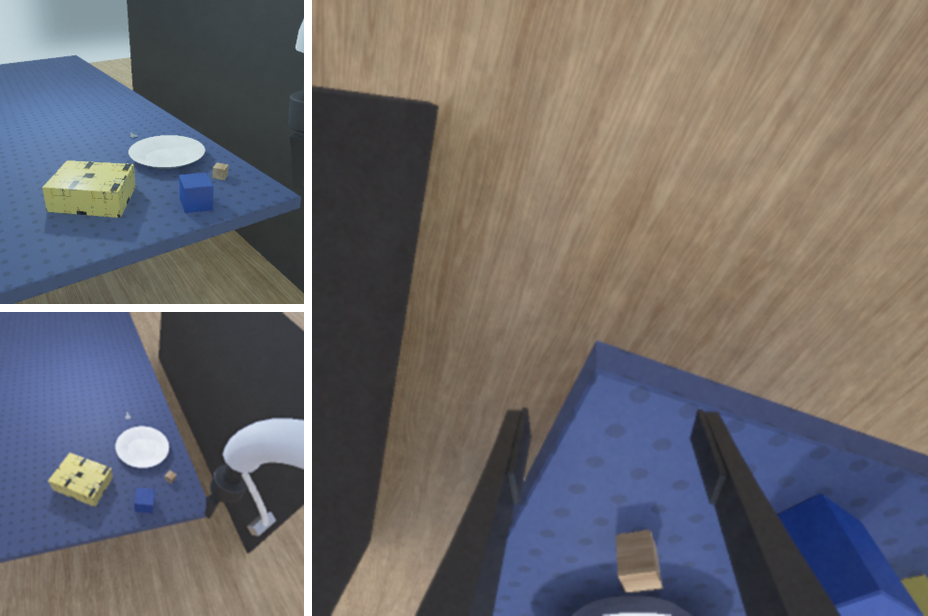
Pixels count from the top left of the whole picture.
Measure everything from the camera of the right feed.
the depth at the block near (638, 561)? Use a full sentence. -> The depth of the block near (638, 561) is 9.2 in.
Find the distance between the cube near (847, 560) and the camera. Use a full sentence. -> From the lens, the cube near (847, 560) is about 8.1 in away.
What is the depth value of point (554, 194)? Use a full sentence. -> Measured from the camera, point (554, 194) is 28.9 in away.
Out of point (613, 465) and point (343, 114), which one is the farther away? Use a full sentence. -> In terms of distance to the camera, between point (613, 465) and point (343, 114) the larger belongs to point (343, 114).
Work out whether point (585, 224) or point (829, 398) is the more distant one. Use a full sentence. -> Measured from the camera, the farther of point (585, 224) and point (829, 398) is point (829, 398).
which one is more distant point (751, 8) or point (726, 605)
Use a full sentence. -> From the camera's viewpoint, the farther of point (751, 8) and point (726, 605) is point (751, 8).
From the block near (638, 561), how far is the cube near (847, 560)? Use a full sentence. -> The block near (638, 561) and the cube near (847, 560) are 5.1 in apart.
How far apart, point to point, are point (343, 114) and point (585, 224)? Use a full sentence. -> The actual distance between point (343, 114) and point (585, 224) is close to 18.7 in.
